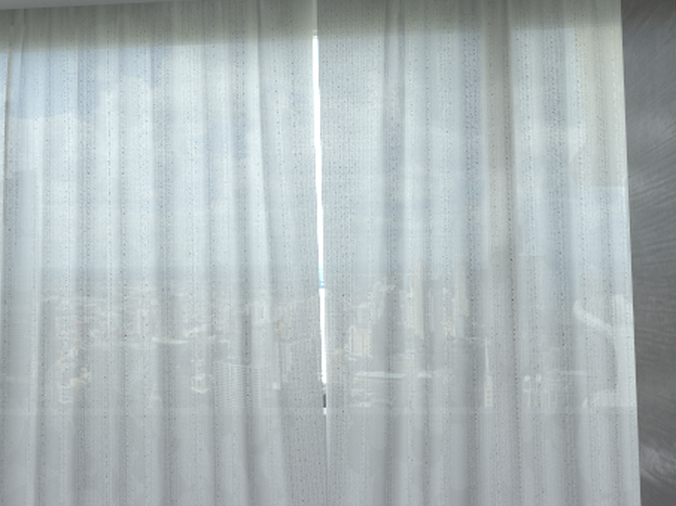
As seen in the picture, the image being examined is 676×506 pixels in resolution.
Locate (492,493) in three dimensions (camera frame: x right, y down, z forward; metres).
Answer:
(0.43, 0.67, 3.77)

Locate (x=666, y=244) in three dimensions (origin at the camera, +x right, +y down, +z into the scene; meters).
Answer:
(0.54, -0.01, 2.24)

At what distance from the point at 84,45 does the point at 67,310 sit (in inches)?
31.1

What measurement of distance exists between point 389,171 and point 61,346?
110 centimetres

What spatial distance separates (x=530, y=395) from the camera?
3.79 metres

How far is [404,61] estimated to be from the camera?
3.77 m

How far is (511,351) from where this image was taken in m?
3.75

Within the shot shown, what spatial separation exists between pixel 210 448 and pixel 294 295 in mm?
502

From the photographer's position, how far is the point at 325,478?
148 inches

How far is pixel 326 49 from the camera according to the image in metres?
3.82

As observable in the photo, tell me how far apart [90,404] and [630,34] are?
1987 millimetres

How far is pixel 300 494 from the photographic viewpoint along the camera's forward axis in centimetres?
377

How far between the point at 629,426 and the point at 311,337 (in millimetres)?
910

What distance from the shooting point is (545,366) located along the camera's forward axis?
378 cm

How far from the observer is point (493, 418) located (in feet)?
12.4

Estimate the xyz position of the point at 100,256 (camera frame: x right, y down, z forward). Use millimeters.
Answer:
(-699, 12, 3832)

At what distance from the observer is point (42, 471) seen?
12.5ft

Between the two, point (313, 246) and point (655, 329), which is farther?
point (313, 246)

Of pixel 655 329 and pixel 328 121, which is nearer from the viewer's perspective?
pixel 655 329

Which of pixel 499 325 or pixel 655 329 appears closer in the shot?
pixel 655 329

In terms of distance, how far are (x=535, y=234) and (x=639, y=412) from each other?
1.32m
